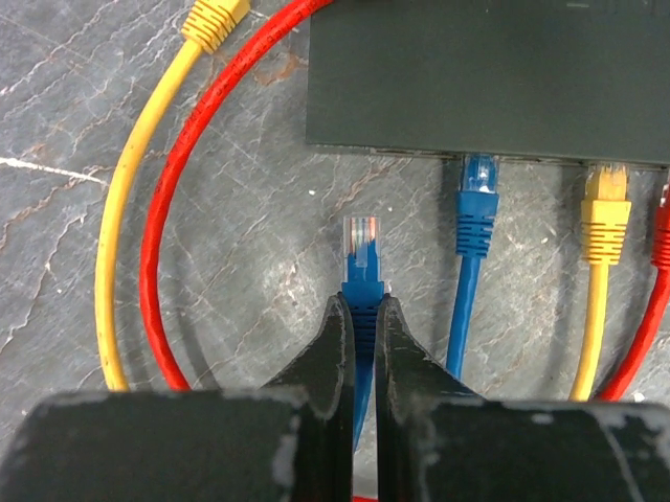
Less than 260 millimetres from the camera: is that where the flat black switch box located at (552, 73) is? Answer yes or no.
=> Yes.
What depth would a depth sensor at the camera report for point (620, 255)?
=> Roughly 160 millimetres.
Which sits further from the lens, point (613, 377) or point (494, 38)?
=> Point (613, 377).
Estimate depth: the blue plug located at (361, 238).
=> Roughly 137 millimetres.
